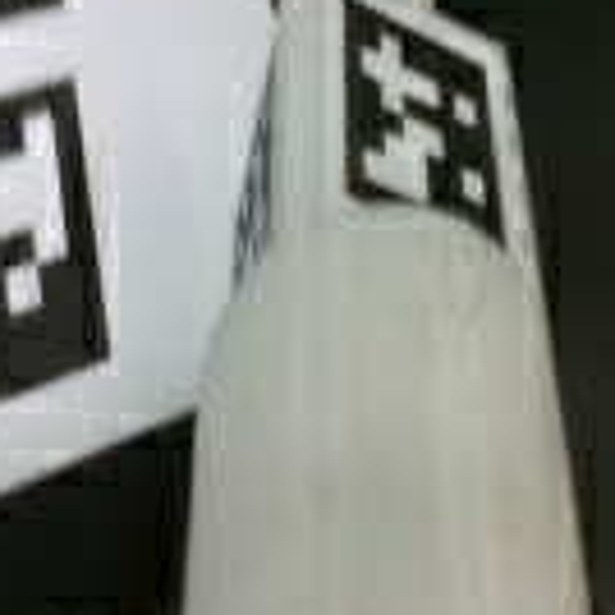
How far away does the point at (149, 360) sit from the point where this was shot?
The camera is 14.4 cm from the point at (149, 360).
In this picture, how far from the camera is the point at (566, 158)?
The depth is 17.1 cm.
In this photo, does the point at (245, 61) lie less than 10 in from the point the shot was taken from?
yes
